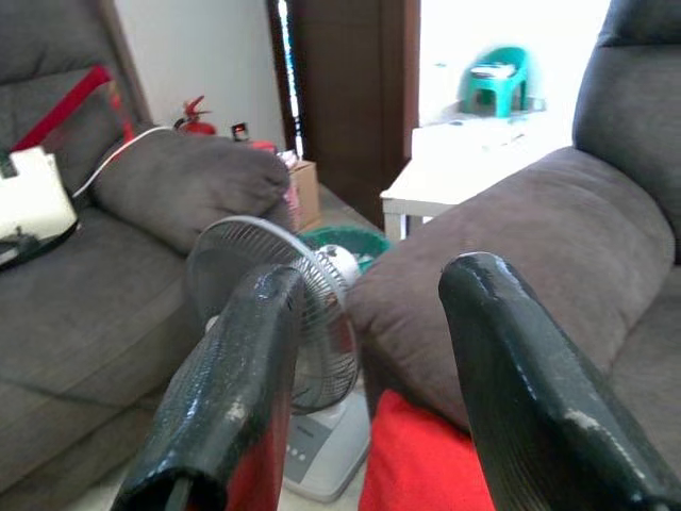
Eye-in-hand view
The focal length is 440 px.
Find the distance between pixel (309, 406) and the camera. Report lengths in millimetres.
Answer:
The depth is 696 millimetres.
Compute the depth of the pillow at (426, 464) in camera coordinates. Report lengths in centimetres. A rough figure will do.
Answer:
Somewhere near 43 centimetres.
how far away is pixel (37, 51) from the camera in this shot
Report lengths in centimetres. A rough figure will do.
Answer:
99 centimetres from the camera.
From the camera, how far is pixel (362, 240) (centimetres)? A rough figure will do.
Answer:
That's 117 centimetres.
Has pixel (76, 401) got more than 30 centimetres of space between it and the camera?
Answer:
Yes.
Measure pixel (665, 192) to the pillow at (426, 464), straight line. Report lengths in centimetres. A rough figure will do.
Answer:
Around 60 centimetres, point to point.
